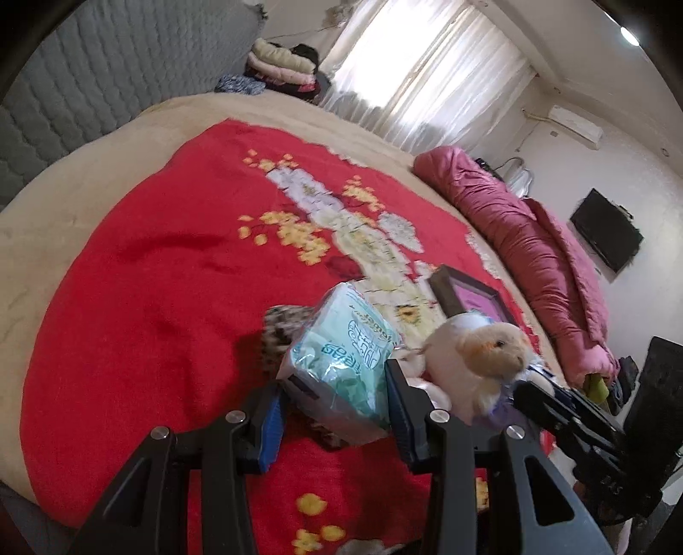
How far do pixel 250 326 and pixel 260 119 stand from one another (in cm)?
71.9

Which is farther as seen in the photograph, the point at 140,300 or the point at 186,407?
the point at 140,300

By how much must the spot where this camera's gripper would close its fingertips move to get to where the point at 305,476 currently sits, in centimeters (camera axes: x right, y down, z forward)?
(-2.3, 8.7, 1.9)

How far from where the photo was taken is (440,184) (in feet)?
3.590

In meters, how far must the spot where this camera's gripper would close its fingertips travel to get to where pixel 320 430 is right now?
0.076

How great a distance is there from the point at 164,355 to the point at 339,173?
21.19 inches

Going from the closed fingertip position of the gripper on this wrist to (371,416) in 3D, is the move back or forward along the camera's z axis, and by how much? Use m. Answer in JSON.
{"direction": "back", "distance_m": 0.037}

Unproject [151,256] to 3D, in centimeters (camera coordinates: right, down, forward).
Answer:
(-17.1, -3.8, 19.3)

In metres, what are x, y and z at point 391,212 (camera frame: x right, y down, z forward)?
(0.117, -0.191, 0.556)

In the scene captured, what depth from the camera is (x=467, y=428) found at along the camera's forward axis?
2.71 inches

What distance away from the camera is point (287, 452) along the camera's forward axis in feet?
0.511

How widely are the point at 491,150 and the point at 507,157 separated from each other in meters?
0.304

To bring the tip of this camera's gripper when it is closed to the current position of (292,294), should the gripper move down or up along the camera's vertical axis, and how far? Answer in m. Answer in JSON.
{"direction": "up", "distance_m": 0.038}

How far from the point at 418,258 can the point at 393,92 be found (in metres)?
2.664

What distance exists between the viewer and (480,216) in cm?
101.0

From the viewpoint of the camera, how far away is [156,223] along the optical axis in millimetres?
206

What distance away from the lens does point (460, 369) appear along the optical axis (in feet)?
0.532

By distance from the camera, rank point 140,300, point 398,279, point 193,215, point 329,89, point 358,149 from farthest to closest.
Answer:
point 329,89, point 358,149, point 398,279, point 193,215, point 140,300

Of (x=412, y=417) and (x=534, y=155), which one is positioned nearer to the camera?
(x=412, y=417)

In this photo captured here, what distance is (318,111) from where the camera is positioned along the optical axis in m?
1.220

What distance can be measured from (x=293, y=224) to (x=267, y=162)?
0.664ft

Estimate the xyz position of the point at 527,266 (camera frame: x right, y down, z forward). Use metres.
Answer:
(0.721, -0.121, 0.806)

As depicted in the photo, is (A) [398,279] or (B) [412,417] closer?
(B) [412,417]

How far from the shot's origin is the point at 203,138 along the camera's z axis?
0.382 metres

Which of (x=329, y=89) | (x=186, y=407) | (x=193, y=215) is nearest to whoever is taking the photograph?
(x=186, y=407)

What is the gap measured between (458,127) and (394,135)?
2.831ft

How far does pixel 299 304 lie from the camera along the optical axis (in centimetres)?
24.7
